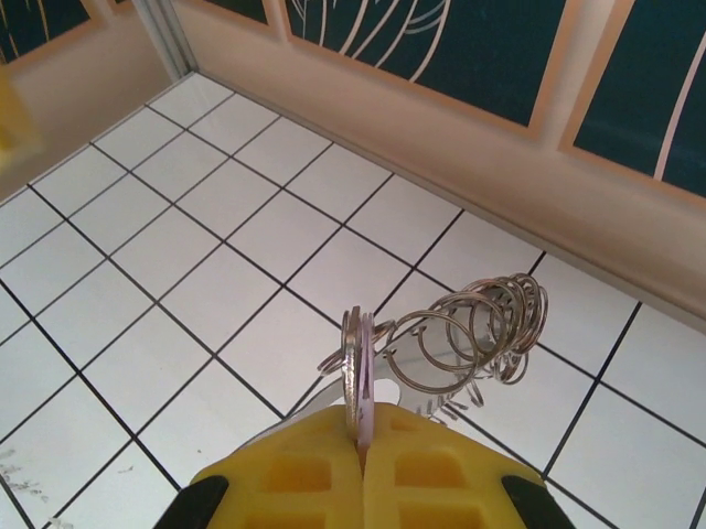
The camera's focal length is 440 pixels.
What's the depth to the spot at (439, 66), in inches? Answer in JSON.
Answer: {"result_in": 16.5}
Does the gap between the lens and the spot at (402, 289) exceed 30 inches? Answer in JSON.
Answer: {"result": false}
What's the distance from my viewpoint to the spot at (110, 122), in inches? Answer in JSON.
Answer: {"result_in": 27.2}
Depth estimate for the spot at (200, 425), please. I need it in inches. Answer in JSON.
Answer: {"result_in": 15.7}
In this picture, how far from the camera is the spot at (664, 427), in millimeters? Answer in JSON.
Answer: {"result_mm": 361}
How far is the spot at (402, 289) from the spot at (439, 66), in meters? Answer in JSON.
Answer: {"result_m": 0.222}
